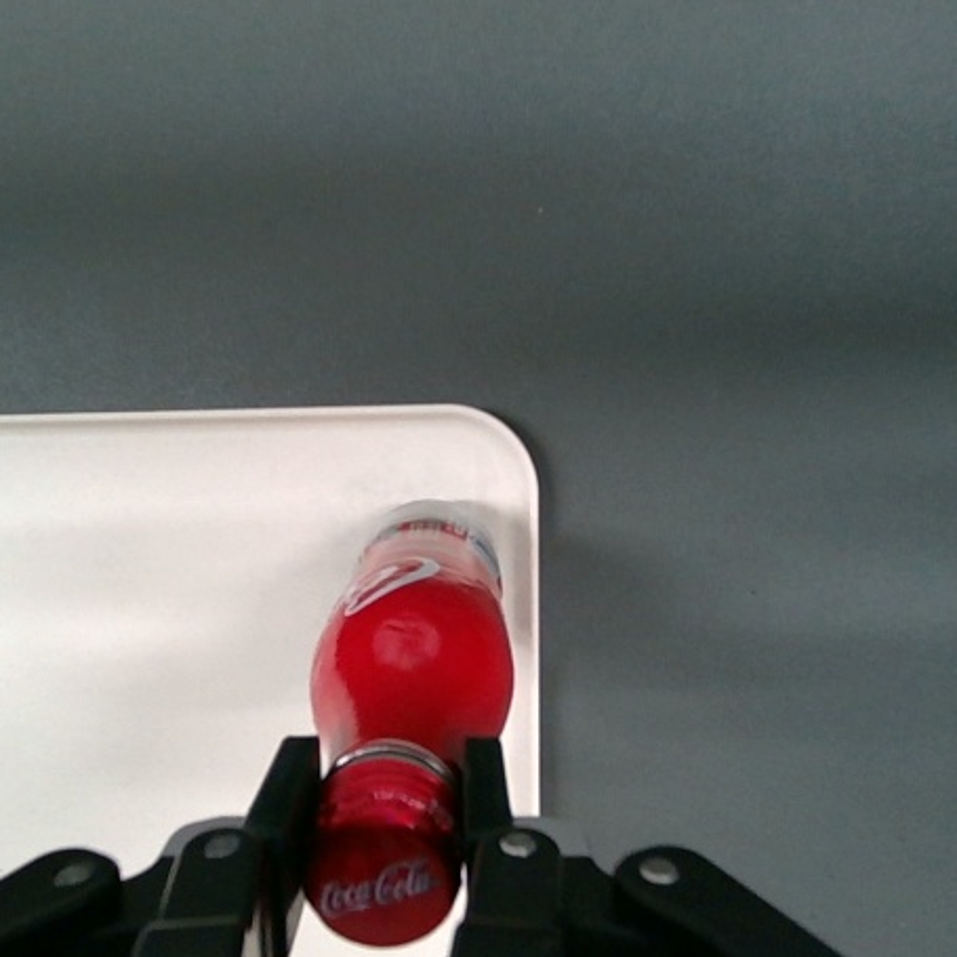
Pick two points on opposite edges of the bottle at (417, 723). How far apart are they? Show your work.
True size ≈ 4.4 cm
Edges: (314, 720), (502, 726)
Apparent size = sqrt((502 - 314)^2 + (726 - 720)^2) = 188 px
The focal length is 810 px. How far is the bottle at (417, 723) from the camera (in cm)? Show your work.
Distance from the camera = focal length * true size / apparent size = 810 * 4.4 / 188 = 19.0 cm
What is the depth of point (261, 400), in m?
0.326
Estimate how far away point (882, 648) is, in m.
0.315
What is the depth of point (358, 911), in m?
0.128
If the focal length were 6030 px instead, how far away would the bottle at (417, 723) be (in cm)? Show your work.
Distance from the camera = focal length * true size / apparent size = 6030 * 4.4 / 188 = 141.1 cm
